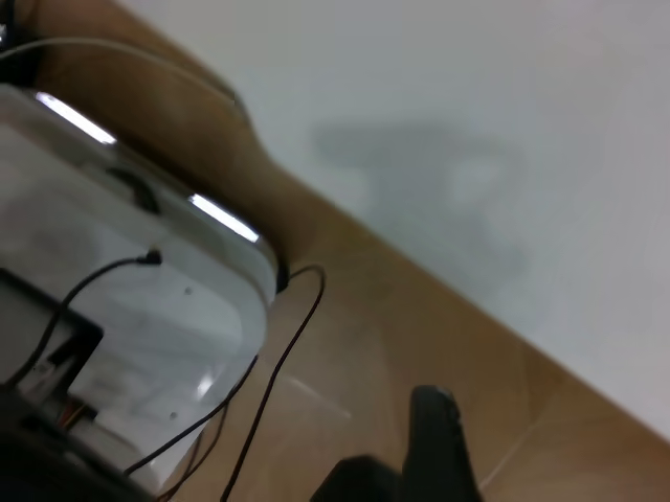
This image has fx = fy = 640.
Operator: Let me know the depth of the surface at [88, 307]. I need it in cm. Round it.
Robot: ~43 cm.
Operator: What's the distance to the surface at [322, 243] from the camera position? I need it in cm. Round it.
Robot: ~44 cm.
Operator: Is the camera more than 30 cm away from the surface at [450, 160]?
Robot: Yes.
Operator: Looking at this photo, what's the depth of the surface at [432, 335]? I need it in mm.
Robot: ~459 mm.
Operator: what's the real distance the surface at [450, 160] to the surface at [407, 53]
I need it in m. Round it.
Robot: ~0.07 m.
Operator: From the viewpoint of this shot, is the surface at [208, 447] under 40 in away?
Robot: Yes.
